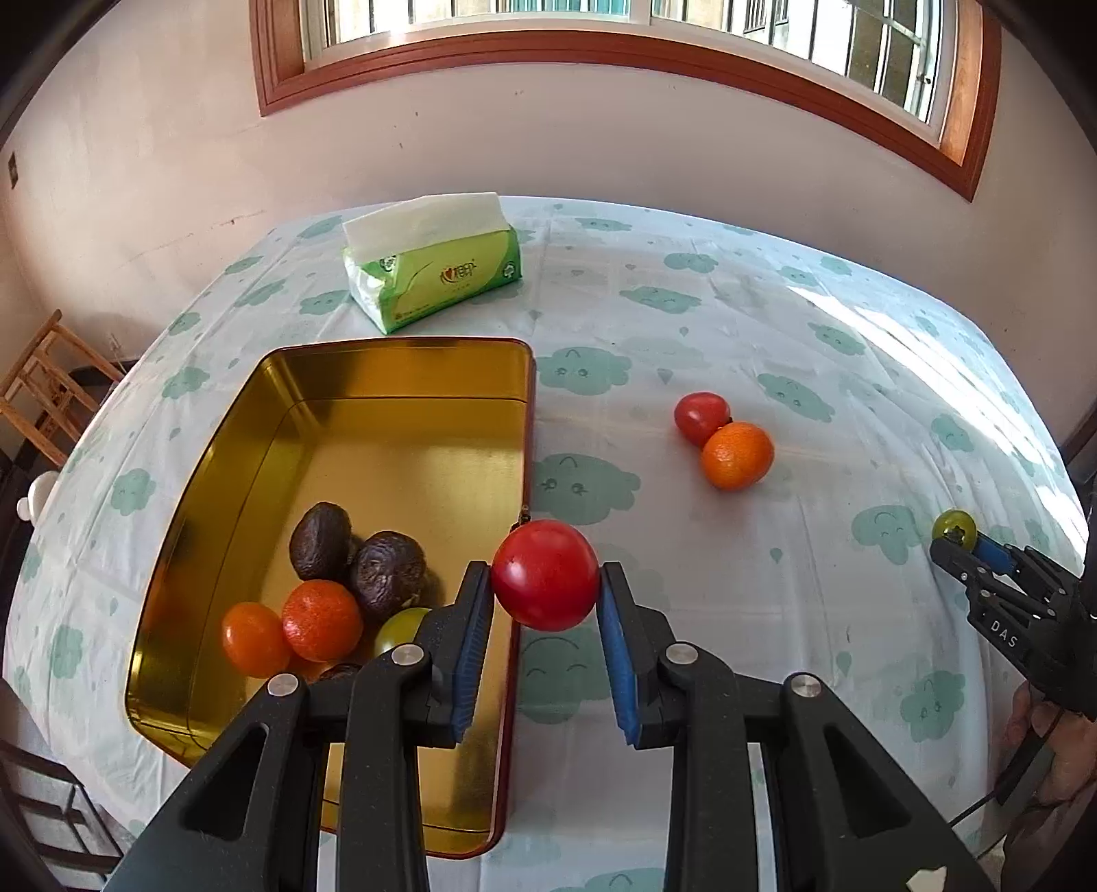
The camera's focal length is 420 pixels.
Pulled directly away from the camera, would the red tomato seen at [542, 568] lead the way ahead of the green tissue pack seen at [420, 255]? no
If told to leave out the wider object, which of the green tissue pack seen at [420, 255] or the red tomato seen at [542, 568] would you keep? the red tomato
